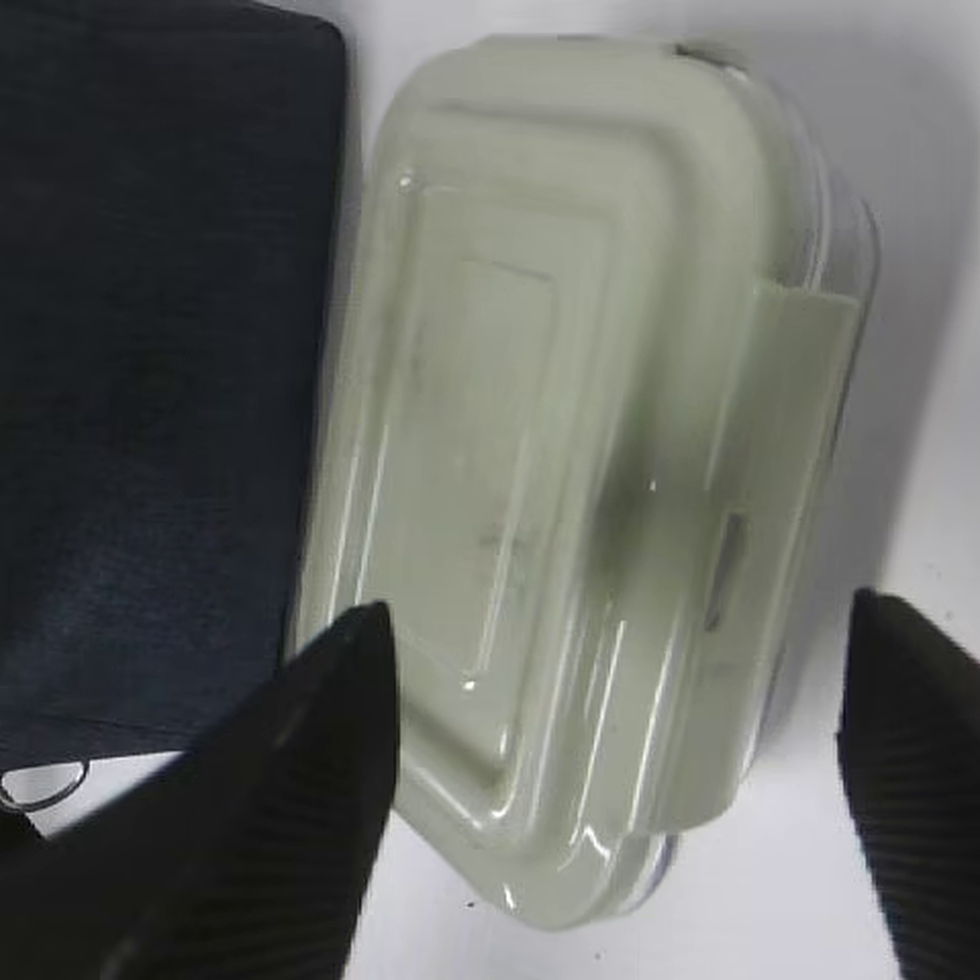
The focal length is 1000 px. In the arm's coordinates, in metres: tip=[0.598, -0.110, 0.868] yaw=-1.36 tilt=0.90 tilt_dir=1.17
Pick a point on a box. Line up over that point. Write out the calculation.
Box: at (562, 450)
Going straight down, the gripper lands at: (951, 604)
Offset right in the image ≈ -0.036 m
Offset up in the image ≈ 0.028 m
Image right, in the arm's axes = (cos(yaw), sin(yaw)) = (cos(-1.36), sin(-1.36)) = (0.209, -0.978)
Image up, in the arm's axes = (-sin(yaw), cos(yaw)) = (0.978, 0.209)
Move = offset right · image right + offset up · image up = -0.036 · (0.209, -0.978) + 0.028 · (0.978, 0.209) = (0.020, 0.041) m
Goal = tip + move = (0.598, -0.110) + (0.020, 0.041) = (0.618, -0.069) m
Length of the move = √(0.020² + 0.041²) = 0.046 m
Lined up before moving (within 0.02 m)? 0.046 ≥ 0.02, so no
